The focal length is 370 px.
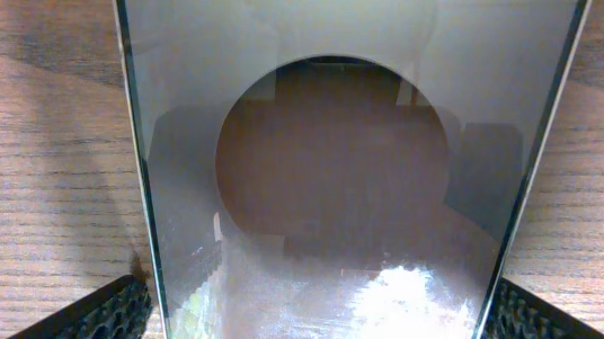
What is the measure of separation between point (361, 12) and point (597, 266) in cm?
8.5

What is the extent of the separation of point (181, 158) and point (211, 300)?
3.7 centimetres

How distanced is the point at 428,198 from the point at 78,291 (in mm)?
92

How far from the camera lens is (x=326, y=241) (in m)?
0.081

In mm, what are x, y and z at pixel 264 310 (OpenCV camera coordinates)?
(-9, 34, 89)

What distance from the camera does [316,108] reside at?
0.070 meters

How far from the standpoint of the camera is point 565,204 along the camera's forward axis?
3.21 inches

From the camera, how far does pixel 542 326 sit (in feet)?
0.239

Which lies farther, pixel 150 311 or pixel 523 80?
pixel 150 311

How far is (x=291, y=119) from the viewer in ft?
0.232

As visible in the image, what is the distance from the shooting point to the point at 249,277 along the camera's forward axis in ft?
0.282

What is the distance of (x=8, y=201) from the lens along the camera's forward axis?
88mm

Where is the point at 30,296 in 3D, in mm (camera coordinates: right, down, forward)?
(-72, 34, 99)

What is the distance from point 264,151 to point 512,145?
0.050 meters

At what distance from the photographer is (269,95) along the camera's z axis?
0.069 metres

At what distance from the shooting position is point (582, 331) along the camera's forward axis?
65 millimetres

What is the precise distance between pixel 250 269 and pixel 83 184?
4.3 cm

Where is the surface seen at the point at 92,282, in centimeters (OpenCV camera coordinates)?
(-5.4, 2.9, 9.6)

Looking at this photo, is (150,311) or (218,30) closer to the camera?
(218,30)

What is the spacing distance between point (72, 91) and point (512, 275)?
0.110 m
